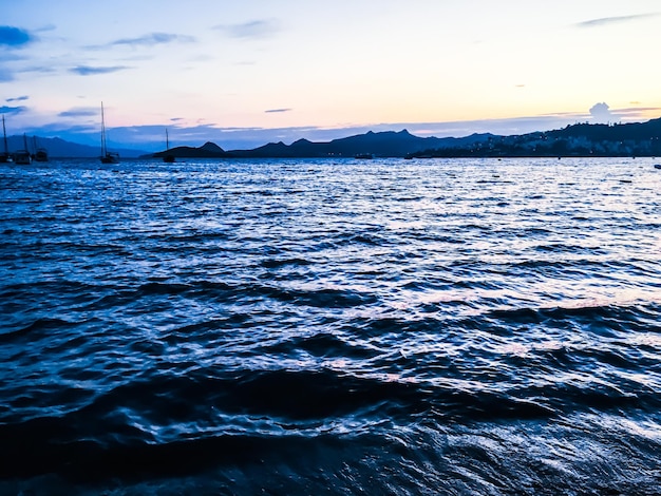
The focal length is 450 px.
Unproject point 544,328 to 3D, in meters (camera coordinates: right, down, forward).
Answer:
(5.55, 2.10, 11.73)

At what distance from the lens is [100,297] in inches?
561

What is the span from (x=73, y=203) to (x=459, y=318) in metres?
45.1

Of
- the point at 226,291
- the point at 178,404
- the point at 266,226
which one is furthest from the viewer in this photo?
the point at 266,226

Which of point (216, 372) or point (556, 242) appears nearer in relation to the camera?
point (216, 372)

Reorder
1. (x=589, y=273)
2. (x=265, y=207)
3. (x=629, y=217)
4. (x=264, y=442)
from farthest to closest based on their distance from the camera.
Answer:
(x=265, y=207)
(x=629, y=217)
(x=589, y=273)
(x=264, y=442)

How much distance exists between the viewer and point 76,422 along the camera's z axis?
730 cm

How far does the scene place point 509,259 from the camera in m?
20.6

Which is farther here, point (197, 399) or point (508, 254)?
point (508, 254)

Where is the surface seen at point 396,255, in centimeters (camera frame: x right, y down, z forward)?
(312, 37, 2141)

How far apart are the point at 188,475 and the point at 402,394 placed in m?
3.92

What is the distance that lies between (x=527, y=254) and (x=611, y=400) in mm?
14441

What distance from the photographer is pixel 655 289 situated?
621 inches

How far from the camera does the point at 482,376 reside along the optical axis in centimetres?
900

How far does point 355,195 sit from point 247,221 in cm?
2981

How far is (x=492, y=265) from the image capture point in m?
19.3

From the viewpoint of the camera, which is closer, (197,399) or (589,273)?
(197,399)

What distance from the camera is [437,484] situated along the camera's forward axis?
5734 millimetres

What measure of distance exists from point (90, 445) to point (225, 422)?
6.45 feet

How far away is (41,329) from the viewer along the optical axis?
451 inches

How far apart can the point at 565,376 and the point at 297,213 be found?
31.3 meters

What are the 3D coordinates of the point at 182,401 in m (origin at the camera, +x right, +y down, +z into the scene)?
(-2.66, 2.76, 8.11)

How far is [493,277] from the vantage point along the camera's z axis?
17.2 m
